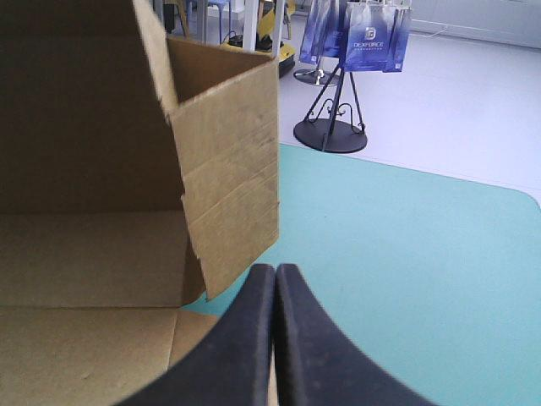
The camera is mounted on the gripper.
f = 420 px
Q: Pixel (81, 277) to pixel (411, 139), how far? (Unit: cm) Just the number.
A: 248.7
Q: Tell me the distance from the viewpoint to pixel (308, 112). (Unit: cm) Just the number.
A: 274.5
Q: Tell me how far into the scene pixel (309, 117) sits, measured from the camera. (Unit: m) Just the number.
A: 2.788
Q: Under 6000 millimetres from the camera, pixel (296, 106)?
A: Yes
